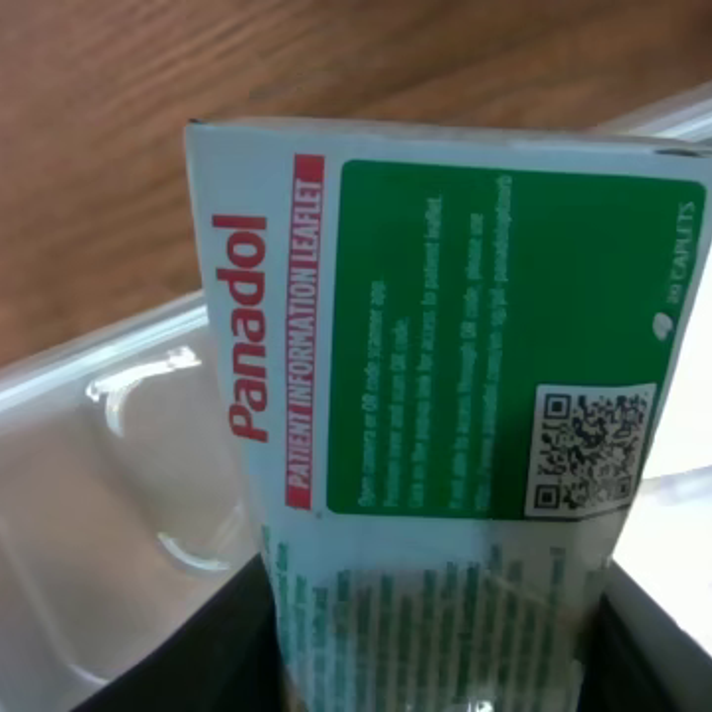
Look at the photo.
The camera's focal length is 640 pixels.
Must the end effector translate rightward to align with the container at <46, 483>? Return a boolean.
False
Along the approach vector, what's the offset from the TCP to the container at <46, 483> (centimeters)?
19
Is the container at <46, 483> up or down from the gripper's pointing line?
down
